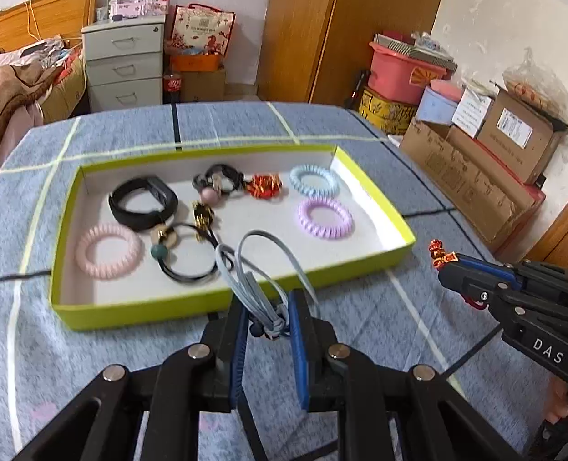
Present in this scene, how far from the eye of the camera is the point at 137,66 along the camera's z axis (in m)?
0.997

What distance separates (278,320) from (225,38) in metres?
1.666

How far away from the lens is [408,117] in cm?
105.5

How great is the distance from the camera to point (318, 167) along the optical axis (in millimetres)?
312

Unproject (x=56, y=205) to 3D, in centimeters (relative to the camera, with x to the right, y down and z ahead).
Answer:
(-21.8, -2.3, 20.4)

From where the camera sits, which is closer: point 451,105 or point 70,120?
point 70,120

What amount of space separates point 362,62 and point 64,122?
1.114 meters

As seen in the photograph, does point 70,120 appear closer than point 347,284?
No

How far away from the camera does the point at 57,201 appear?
208mm

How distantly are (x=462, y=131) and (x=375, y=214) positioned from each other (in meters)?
0.821

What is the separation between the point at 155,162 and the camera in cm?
23.7

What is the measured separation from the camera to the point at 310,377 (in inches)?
2.77

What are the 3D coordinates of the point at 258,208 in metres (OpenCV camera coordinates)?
(-0.023, -0.020, 0.254)

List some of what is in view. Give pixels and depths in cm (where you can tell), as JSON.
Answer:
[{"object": "black band", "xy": [142, 203]}, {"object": "purple coil", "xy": [325, 218], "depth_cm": 26.5}, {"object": "tray", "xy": [180, 303], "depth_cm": 15.3}]

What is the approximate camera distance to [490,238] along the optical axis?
562 millimetres

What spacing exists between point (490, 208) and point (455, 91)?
541 millimetres

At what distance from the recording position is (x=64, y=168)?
0.786 ft

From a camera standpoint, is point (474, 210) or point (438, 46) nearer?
point (474, 210)
